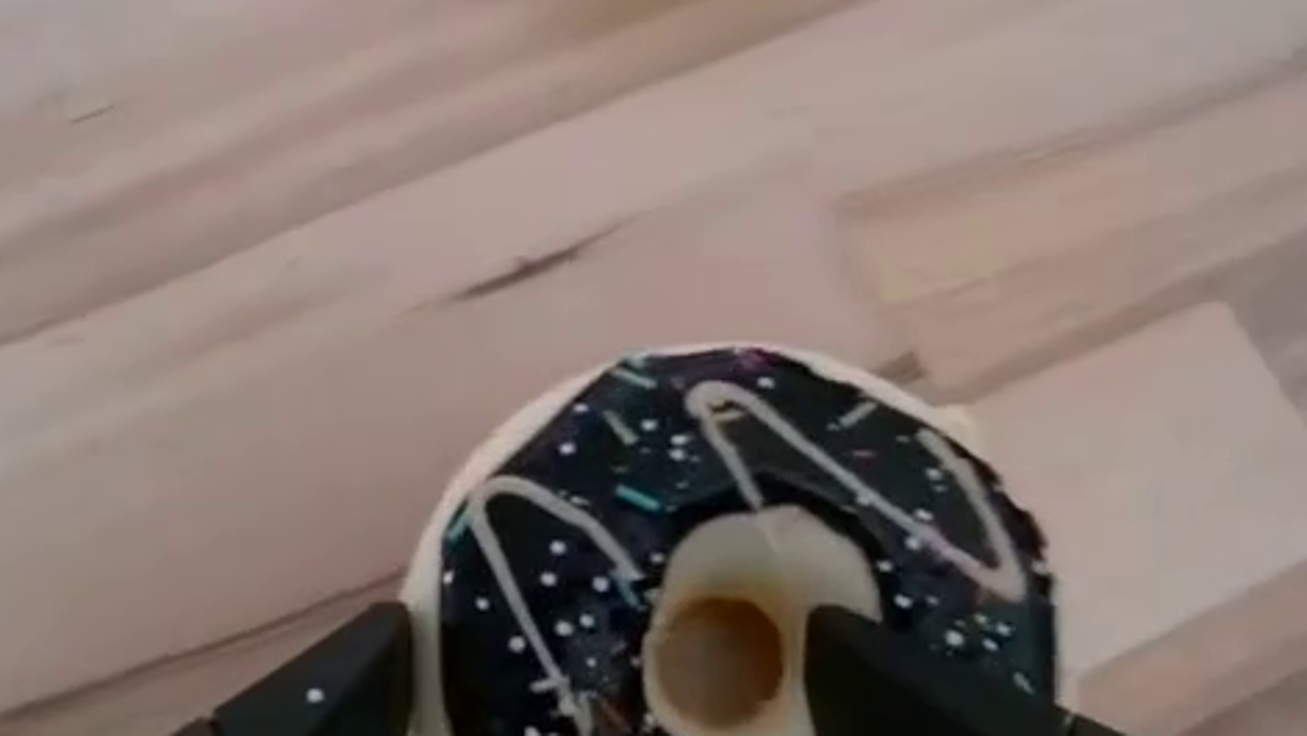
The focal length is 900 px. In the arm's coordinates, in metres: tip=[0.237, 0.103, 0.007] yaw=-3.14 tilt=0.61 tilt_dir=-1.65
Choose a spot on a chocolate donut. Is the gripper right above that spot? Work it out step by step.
Chocolate donut: pixel (592, 715)
Where the gripper would land: (614, 655)
Gap right in the image ≈ -0.004 m
Gap up in the image ≈ -0.008 m
Image right, in the arm's axes = (cos(yaw), sin(yaw)) = (cos(-3.14), sin(-3.14)) = (-1.000, -0.002)
Image up, in the arm's axes = (-sin(yaw), cos(yaw)) = (0.002, -1.000)
Move = gap right × image right + gap up × image up = -0.004 × (-1.000, -0.002) + (-0.008) × (0.002, -1.000) = (0.004, 0.008) m
Target = tip + move = (0.237, 0.103) + (0.004, 0.008) = (0.241, 0.111) m
Distance to move = √(0.004² + 0.008²) = 0.009 m
Lined up (within 0.02 m)? 0.009 < 0.02, so yes
